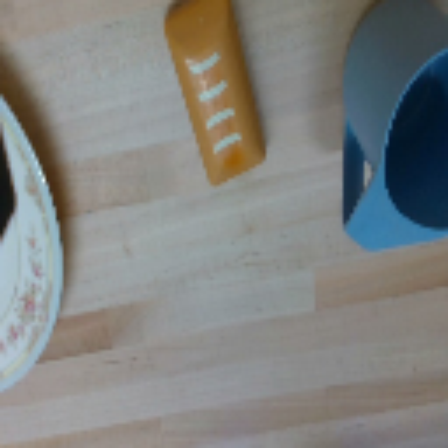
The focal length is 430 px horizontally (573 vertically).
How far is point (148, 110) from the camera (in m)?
0.322
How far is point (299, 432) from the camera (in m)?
0.440
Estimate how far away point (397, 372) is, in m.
0.413
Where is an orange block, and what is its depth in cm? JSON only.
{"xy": [218, 96], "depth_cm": 29.4}
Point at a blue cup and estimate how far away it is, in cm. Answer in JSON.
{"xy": [400, 131], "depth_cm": 31.9}
